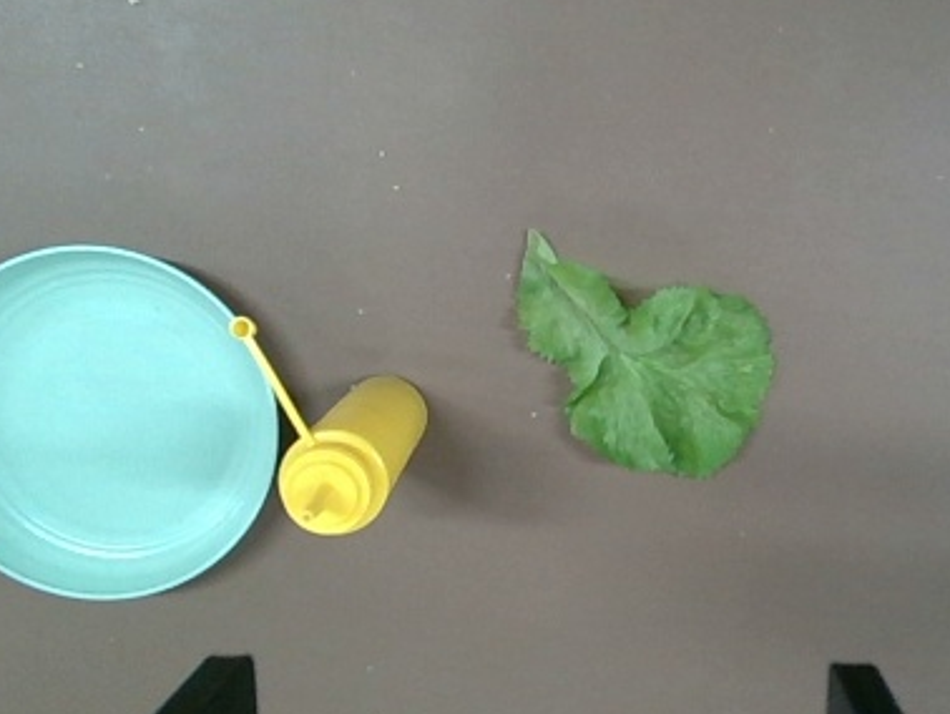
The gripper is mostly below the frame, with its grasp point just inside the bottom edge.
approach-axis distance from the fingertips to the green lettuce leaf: 39.8 centimetres.
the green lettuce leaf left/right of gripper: Right.
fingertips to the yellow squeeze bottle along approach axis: 24.6 centimetres.
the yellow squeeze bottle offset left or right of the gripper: Left 10.1 centimetres.
